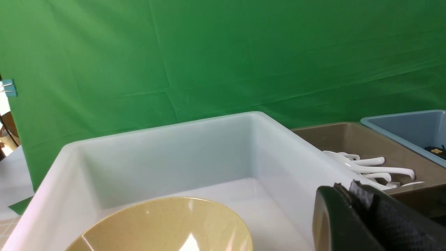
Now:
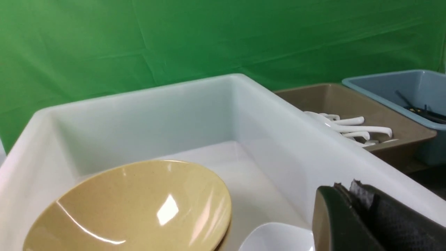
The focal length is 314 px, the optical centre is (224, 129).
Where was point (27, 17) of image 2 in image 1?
[62, 58]
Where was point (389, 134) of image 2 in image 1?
[411, 176]
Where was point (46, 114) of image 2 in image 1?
[74, 148]
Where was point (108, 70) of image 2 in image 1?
[134, 107]
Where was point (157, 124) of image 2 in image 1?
[178, 159]
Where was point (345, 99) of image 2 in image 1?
[364, 139]
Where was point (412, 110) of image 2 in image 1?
[432, 151]
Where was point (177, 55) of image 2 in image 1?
[199, 94]
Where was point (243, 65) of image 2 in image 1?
[262, 103]
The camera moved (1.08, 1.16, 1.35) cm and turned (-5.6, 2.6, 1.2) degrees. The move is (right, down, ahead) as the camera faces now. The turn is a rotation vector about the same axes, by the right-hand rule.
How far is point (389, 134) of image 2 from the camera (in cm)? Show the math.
Match in image 1: (411, 176)
Lens distortion: small
Corrected for the turn = (411, 176) rotated by (5.6, -2.6, -1.2) degrees = (391, 141)
Parallax in y = 141 - 134 = 7 px, too small to triangulate
Estimated depth ≈ 55.8 cm
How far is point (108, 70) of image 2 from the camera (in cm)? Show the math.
Match in image 1: (134, 107)
Lens distortion: small
Corrected for the turn = (134, 107) rotated by (5.6, -2.6, -1.2) degrees = (116, 77)
Parallax in x = 116 - 108 = 8 px, too small to triangulate
Estimated depth ≈ 63.4 cm
